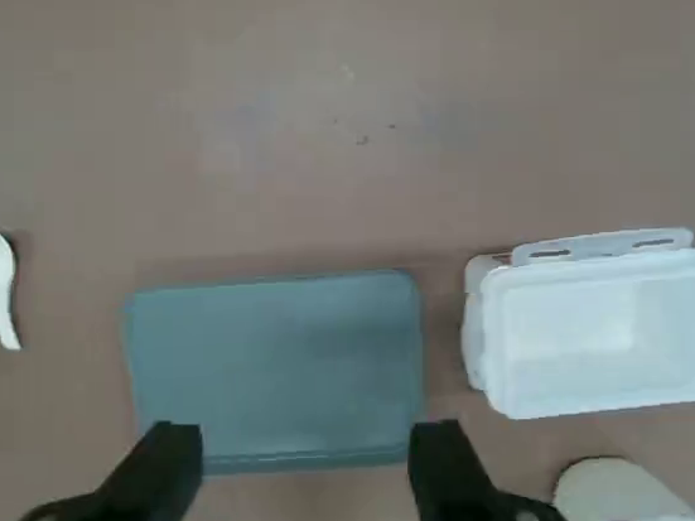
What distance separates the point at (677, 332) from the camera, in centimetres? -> Approximately 51.3 centimetres.
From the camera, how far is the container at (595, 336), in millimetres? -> Approximately 582 millimetres.
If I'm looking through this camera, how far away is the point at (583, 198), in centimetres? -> Approximately 56.1 centimetres.
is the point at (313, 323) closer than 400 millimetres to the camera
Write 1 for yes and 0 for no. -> 0
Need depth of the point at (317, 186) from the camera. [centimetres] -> Approximately 55.8 centimetres.
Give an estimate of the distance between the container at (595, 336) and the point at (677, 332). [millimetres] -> Approximately 87 millimetres.
